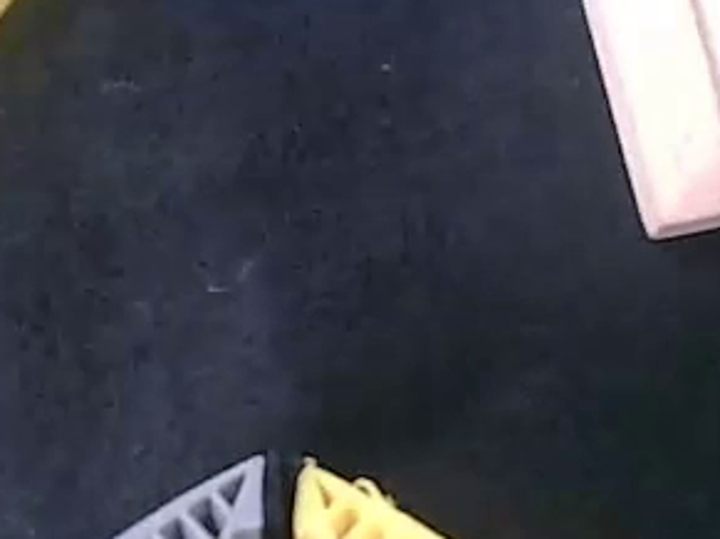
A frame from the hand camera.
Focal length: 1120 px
Along the camera's viewing axis, point column 478, row 359 is 5in out.
Seen from the camera, point column 327, row 95 lies at a depth of 6in.
The range from the camera to point column 520, row 292 is 5in.
The estimated depth of point column 446, row 332 from the camera is 5in.
From the viewpoint of this photo, point column 441, row 1 is 6in away.
